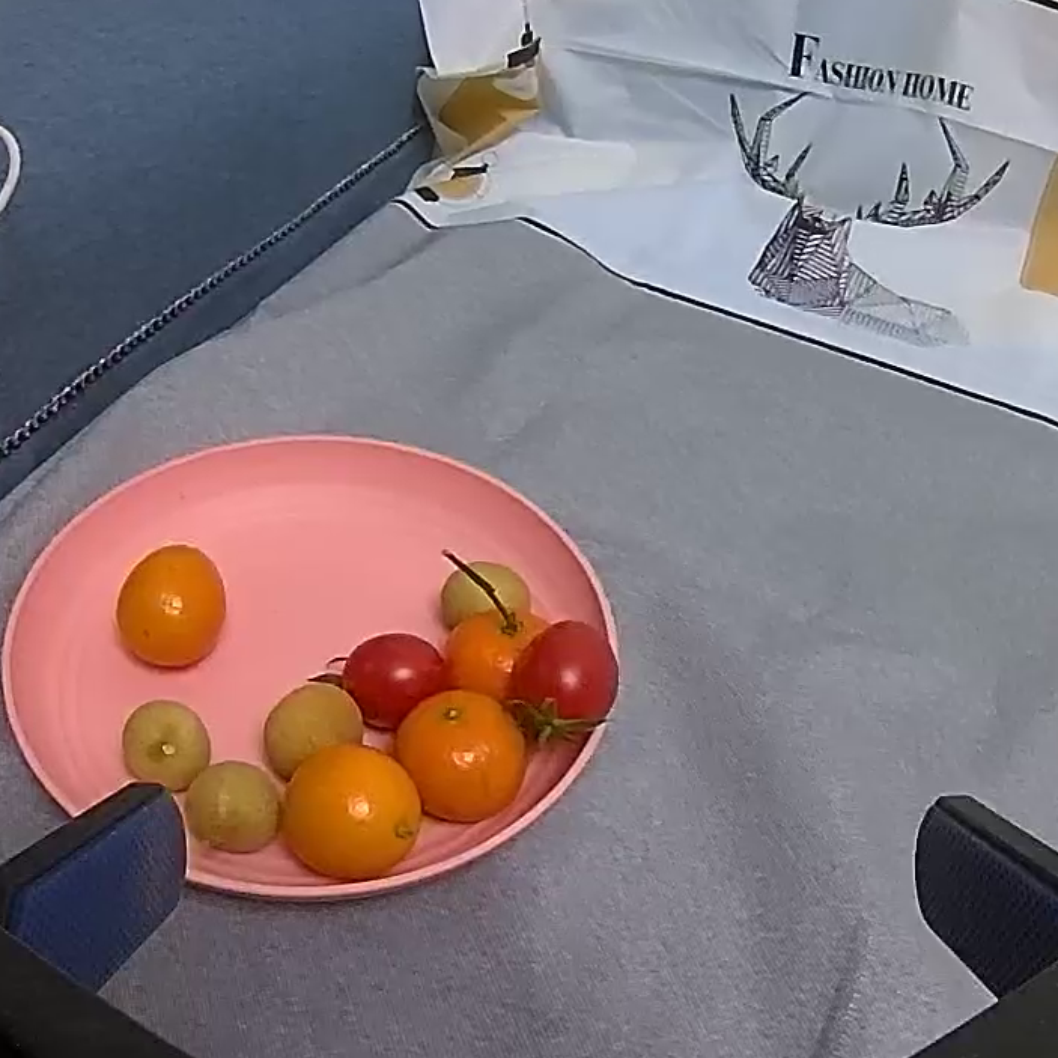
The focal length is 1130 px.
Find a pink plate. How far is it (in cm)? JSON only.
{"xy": [324, 535], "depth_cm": 41.0}
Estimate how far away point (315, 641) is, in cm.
37.3
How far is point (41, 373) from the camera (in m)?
0.397
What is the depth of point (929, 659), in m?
0.403
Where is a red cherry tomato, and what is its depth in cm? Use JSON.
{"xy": [392, 670], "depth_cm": 33.8}
